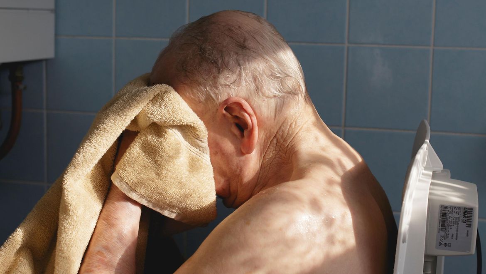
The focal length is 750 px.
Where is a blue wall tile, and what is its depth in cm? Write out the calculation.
Pixel: (387, 87)
Opposite edges: (346, 108), (429, 65)
Span in the image = √((429 − 346)² + (108 − 65)²) = 93 px
Real span ≈ 16.5 cm
Depth = focal length × real span ÷ span in the image = 750 × 16.5 ÷ 93 = 133.1 cm
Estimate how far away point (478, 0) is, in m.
1.27
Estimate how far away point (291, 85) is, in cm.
97.3
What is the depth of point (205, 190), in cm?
94.3
